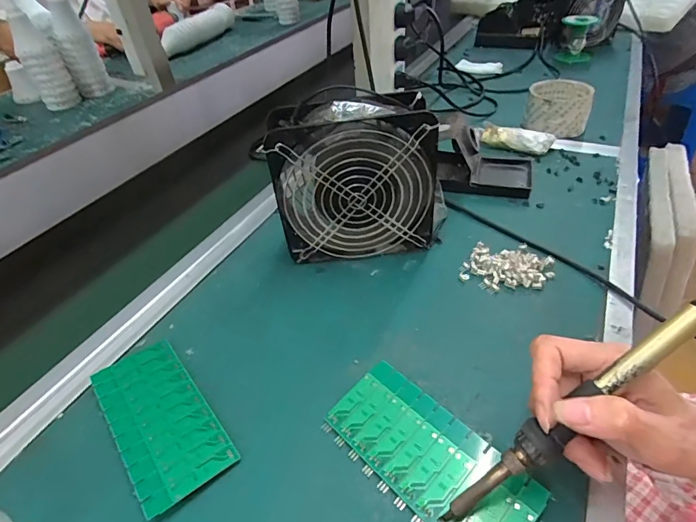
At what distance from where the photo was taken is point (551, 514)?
0.25 meters

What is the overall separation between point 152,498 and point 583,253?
42.3cm

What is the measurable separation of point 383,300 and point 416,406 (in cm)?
11.8

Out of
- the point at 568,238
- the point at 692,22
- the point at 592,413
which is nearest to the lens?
the point at 592,413

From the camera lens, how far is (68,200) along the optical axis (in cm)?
51.5

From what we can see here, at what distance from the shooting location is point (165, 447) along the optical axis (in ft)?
0.95

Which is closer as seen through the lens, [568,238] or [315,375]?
[315,375]

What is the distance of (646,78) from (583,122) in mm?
1197

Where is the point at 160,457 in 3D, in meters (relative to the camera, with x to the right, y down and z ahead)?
(-0.129, 0.135, 0.284)

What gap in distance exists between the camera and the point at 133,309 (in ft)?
1.33

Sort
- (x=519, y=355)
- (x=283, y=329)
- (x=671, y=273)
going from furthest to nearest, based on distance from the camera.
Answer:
(x=671, y=273)
(x=283, y=329)
(x=519, y=355)

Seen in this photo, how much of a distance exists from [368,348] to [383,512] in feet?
0.41

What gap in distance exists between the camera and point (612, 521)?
241mm

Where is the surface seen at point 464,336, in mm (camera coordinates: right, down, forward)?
(101, 65, 353)

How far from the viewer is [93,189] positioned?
1.725ft

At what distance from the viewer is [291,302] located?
400 millimetres

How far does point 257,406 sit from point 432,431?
0.437 feet

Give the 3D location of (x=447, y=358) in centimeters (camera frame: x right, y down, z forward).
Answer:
(8.2, 8.0, 33.8)

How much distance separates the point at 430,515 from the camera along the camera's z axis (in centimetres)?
24.9

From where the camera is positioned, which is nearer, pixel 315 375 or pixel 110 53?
pixel 315 375

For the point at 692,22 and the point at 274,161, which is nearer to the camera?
the point at 274,161

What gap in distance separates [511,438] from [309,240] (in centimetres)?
24.6

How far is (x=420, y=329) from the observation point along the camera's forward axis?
1.184 ft
